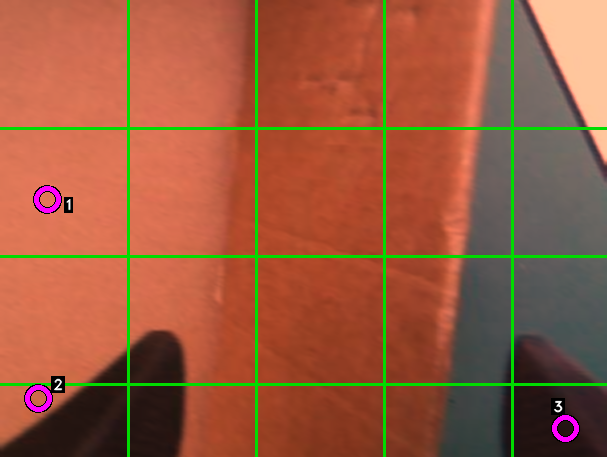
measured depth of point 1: 0.250 m
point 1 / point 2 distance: 0.065 m
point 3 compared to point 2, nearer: point 3
